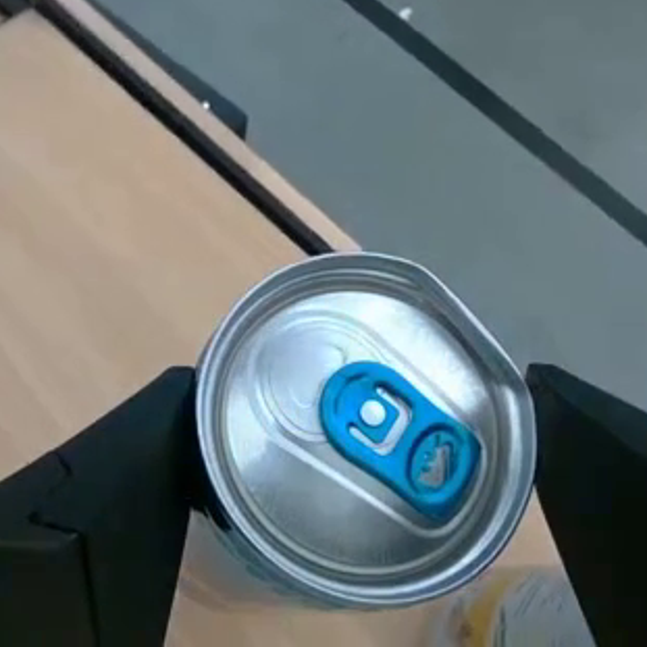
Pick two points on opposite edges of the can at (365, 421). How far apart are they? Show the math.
True span: about 5.4 cm
Edges: (357, 606), (373, 255)
Apparent span = sqrt((373 - 357)^2 + (606 - 255)^2) = 351 px
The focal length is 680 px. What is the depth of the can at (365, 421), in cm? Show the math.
Depth = focal length * true span / apparent span = 680 * 5.4 / 351 = 10.5 cm
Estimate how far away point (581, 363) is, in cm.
131.6
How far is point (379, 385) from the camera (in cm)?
10.7
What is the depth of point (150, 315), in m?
0.255
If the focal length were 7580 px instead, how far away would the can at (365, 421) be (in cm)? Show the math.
Depth = focal length * true span / apparent span = 7580 * 5.4 / 351 = 116.6 cm
